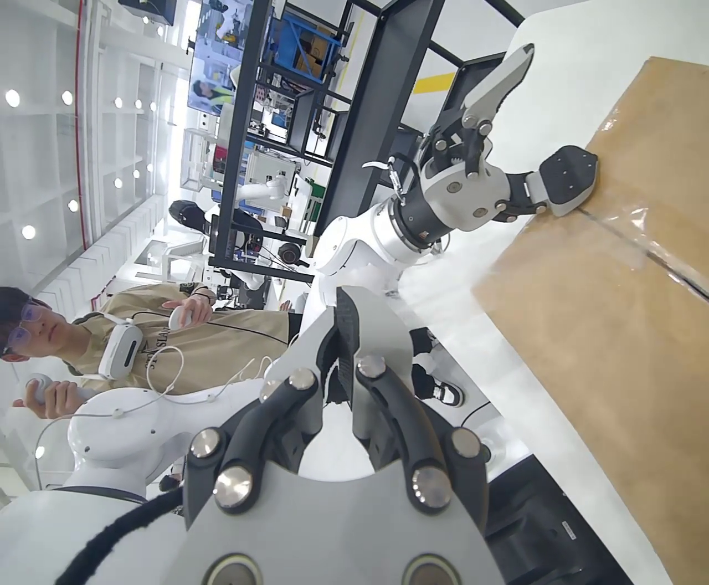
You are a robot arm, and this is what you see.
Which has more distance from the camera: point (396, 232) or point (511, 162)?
Point (511, 162) is further.
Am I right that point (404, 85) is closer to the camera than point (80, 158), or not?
yes
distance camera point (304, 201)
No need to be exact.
Looks like 1751 millimeters.
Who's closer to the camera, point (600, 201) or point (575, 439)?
Pretty sure it's point (600, 201).
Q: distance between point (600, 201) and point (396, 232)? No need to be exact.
Somewhere around 164 millimeters.
